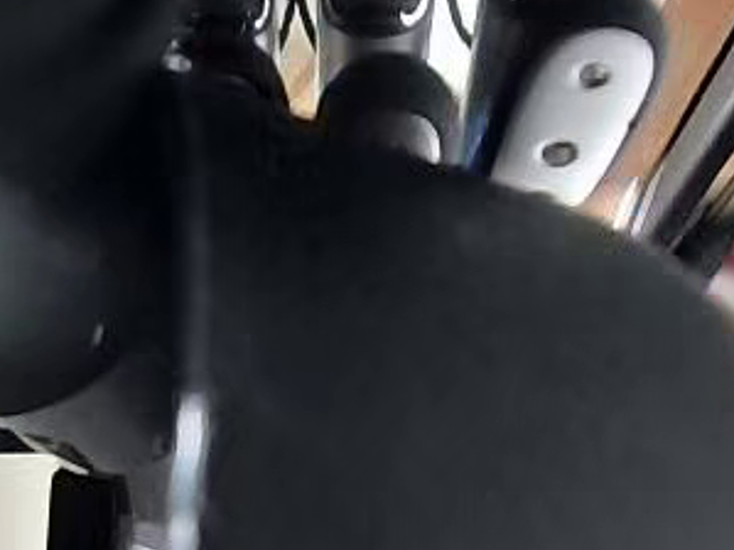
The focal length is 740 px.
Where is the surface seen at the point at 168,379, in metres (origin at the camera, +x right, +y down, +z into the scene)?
(-0.018, 0.009, 0.064)

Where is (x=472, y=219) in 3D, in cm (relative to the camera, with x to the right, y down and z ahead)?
(0.9, -0.5, 6.5)

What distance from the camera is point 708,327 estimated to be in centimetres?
6.4

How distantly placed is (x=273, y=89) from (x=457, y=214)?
0.051 m

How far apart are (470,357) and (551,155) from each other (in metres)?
0.049

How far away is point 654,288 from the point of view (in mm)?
64

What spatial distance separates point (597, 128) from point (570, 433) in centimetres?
5.0

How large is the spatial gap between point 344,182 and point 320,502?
2.9cm

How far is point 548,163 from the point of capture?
9.8cm

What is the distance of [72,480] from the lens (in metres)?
0.159

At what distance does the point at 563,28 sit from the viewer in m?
0.081

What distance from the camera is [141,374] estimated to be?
2.52 inches

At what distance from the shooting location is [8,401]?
2.50 inches

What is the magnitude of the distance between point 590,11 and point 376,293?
0.136 feet

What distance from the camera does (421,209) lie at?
0.213ft

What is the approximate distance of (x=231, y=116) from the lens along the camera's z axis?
0.220 feet

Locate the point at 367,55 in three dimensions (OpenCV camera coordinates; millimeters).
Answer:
(0, -35, 123)
